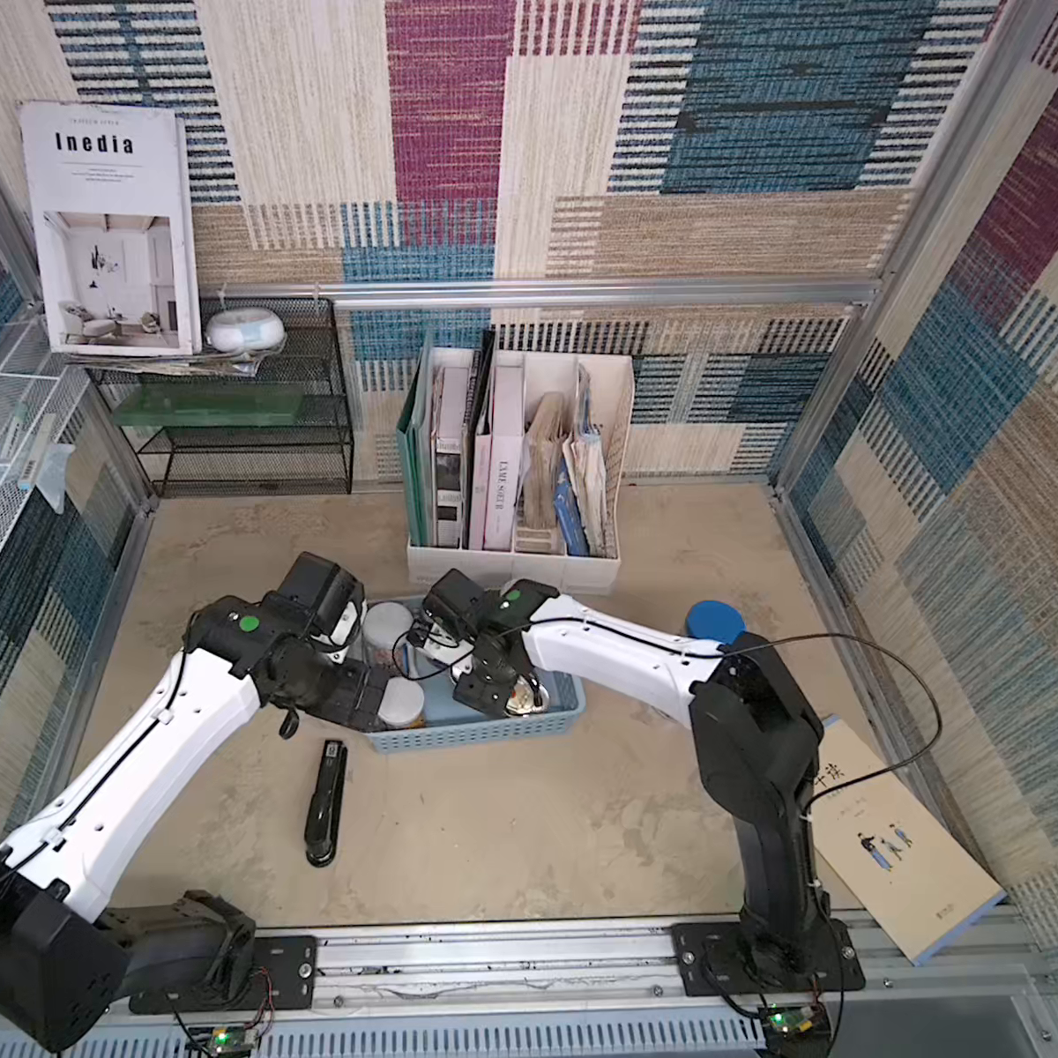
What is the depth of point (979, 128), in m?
0.790
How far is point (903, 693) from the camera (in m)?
0.972
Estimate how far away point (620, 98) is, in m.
0.782
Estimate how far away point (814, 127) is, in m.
0.812
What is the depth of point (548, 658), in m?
0.632
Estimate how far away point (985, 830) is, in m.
0.824
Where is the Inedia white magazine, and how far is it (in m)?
(111, 185), 0.774 m
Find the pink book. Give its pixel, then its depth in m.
(497, 476), 0.977 m
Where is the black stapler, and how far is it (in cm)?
(324, 820), 81.9 cm
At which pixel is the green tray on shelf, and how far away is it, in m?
(237, 405), 1.041 m
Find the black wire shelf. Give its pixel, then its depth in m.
(261, 405), 1.048 m
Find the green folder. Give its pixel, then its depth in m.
(414, 429), 0.867 m
